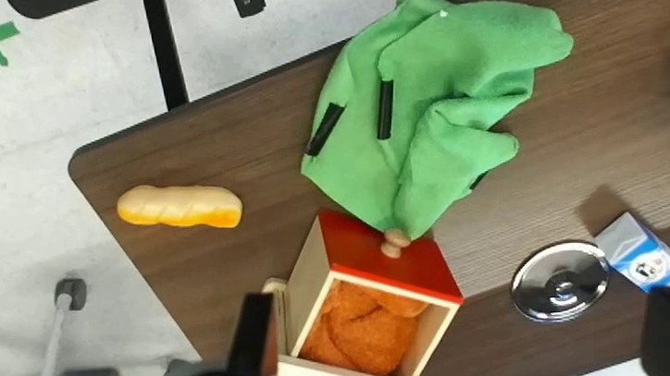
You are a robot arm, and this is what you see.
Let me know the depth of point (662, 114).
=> In camera coordinates, point (662, 114) has a depth of 56.8cm.
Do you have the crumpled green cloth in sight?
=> yes
